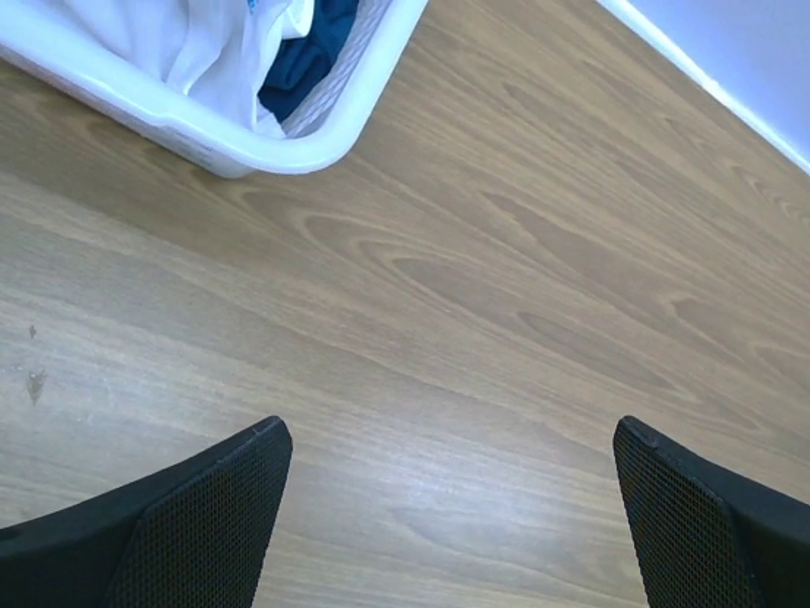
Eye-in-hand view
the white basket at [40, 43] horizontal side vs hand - Left
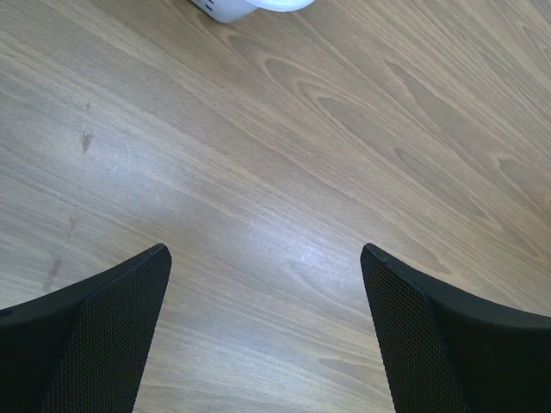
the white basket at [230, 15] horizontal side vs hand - Left
